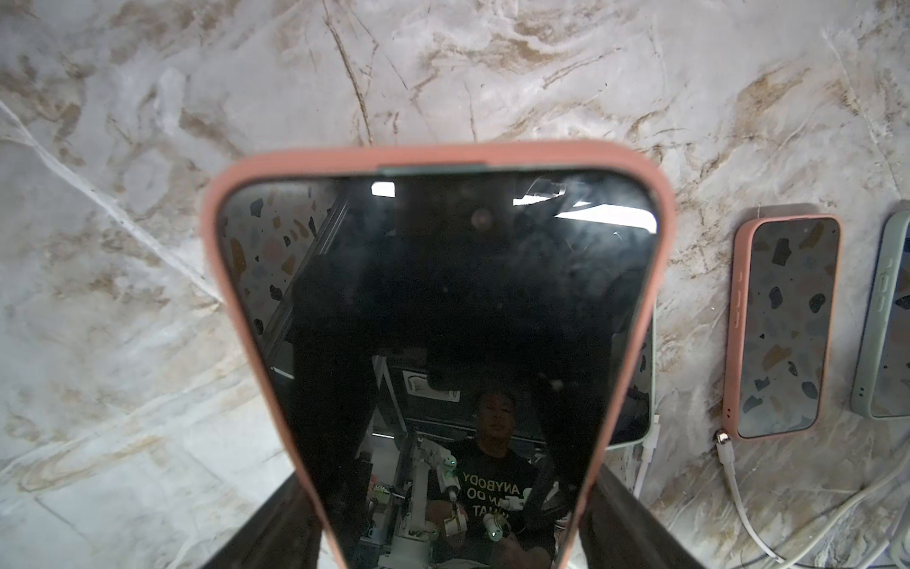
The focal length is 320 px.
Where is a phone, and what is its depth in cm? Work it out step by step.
Location: (785, 250)
Endpoints: (771, 435), (789, 216)
Size in pixels = √((789 - 771)² + (435 - 216)²) = 220 px
True size ≈ 14.6 cm
Distance = focal length × true size / size in pixels = 320 × 14.6 / 220 = 21.2 cm
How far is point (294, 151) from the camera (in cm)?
17.2
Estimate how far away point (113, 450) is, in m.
0.180
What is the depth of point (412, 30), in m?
0.175
